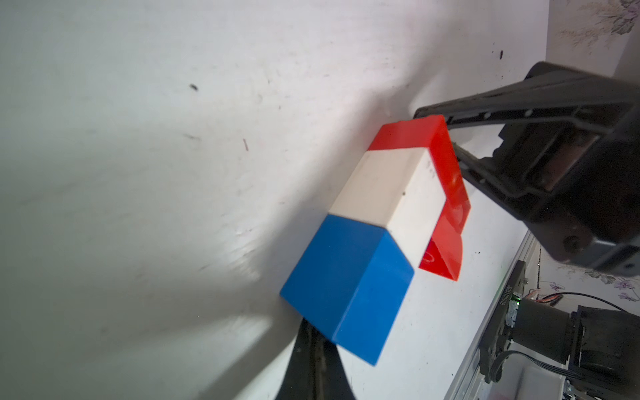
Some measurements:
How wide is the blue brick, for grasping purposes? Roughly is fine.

43 mm

